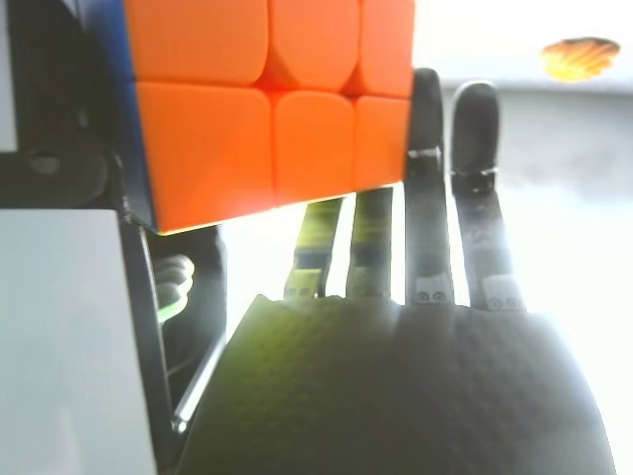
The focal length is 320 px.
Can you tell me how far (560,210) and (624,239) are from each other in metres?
0.066

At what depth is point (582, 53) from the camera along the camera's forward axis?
0.560ft

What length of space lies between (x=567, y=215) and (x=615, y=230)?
0.047 m

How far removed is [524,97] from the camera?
32.6cm

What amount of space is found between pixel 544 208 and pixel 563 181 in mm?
34

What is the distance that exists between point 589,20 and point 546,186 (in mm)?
215

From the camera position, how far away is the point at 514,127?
0.335 meters

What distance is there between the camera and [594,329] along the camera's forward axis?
0.316 metres

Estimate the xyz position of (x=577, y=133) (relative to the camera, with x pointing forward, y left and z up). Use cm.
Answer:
(30.5, -27.3, 11.0)

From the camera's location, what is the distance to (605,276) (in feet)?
1.002

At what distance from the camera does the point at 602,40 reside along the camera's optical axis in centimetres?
16.2

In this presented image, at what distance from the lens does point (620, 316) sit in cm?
30.2

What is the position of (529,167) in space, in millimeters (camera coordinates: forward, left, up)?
(332, -237, 79)

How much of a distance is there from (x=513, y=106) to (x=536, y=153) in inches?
2.27

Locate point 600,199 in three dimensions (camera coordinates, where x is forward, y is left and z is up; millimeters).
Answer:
(301, -296, 40)

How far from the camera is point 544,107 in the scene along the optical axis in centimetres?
31.8

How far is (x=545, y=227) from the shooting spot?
33.1cm
